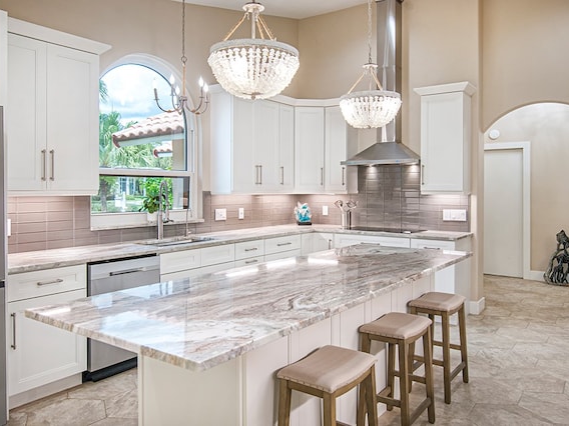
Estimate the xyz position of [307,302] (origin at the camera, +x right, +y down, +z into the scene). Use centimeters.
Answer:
(9, 38, 203)

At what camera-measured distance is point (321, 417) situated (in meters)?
2.33

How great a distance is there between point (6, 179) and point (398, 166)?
415cm

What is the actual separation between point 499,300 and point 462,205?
1.53m

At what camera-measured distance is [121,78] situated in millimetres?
4349

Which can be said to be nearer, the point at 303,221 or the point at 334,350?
the point at 334,350

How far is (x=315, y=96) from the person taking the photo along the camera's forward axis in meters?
6.25

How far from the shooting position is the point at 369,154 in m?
5.35

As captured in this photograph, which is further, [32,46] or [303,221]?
[303,221]

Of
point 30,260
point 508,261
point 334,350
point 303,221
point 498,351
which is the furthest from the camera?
point 508,261

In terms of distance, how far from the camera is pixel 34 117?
10.7 feet

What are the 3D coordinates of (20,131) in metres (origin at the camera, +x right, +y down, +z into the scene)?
(-1.75, -0.54, 3.19)

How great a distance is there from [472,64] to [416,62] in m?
0.61

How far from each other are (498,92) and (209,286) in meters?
4.23

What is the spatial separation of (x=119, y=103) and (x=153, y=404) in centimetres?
300

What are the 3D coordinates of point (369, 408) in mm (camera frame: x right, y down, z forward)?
(378, 874, 2151)

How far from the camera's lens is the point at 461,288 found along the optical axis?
498cm

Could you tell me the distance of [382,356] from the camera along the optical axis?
301cm

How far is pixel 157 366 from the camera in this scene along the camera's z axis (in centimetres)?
210

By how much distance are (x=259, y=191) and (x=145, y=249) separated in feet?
5.77

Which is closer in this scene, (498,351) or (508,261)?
(498,351)

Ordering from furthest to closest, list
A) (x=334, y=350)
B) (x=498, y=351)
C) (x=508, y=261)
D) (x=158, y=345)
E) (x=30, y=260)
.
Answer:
(x=508, y=261)
(x=498, y=351)
(x=30, y=260)
(x=334, y=350)
(x=158, y=345)

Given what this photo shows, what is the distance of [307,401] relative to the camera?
88.2 inches
